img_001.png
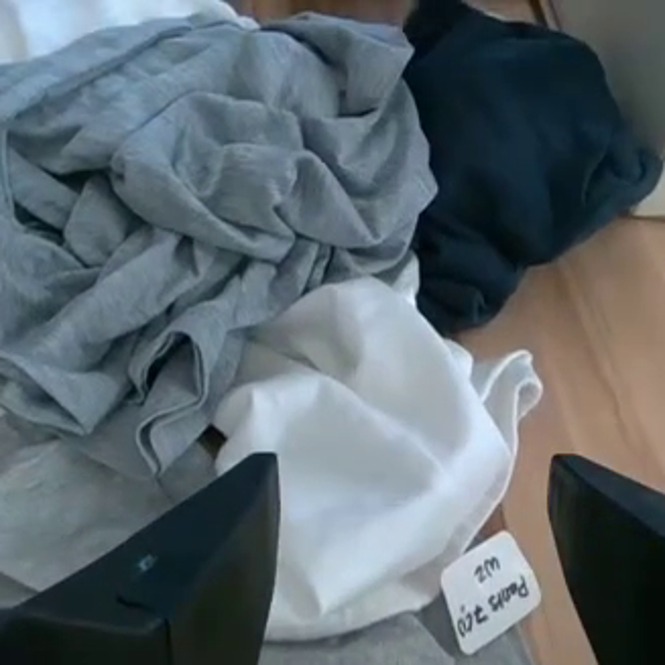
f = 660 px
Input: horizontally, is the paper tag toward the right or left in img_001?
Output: right
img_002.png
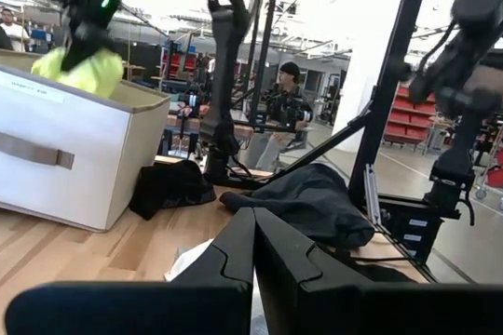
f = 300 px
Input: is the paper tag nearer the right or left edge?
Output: left
